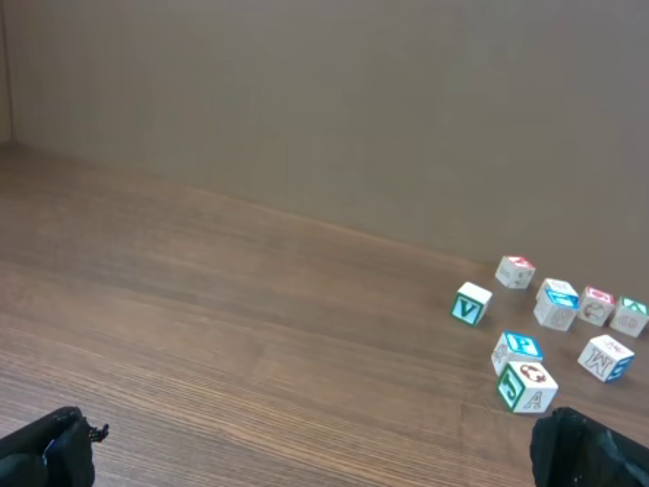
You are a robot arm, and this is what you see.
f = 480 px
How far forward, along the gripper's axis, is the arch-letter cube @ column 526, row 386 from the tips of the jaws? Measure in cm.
About 21.6 cm.

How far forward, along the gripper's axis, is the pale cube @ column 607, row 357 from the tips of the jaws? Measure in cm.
About 28.4 cm.

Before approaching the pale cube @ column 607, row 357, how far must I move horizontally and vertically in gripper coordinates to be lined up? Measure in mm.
Right by 266 mm / down by 197 mm.

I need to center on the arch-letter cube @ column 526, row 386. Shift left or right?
Right.

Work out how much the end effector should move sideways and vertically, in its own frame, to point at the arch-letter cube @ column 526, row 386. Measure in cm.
Right by 16.0 cm / down by 17.4 cm.

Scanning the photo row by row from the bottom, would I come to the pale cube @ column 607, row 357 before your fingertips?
No.

